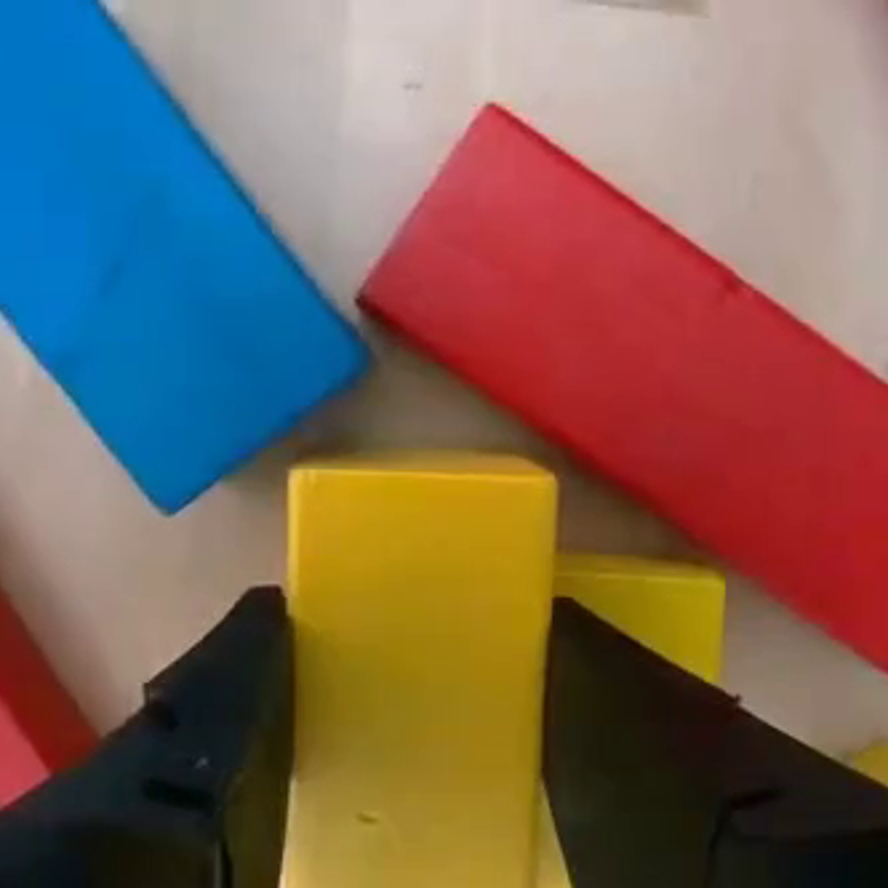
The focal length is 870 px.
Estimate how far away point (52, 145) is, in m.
0.098
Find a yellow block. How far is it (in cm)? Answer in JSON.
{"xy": [417, 665], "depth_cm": 9.1}
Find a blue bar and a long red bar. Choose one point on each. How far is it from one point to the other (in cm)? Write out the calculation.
Blue bar: at (100, 241), depth ≈ 9.9 cm
Long red bar: at (702, 388), depth ≈ 10.9 cm
Difference across the image ≈ 7.5 cm
Depth difference = 10.9 − 9.9 = 1.0 cm
Straight-line distance = √(difference across the image² + depth difference²) = √(7.5² + 1.0²) = 7.6 cm
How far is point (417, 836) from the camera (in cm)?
9.3
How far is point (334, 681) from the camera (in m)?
0.092
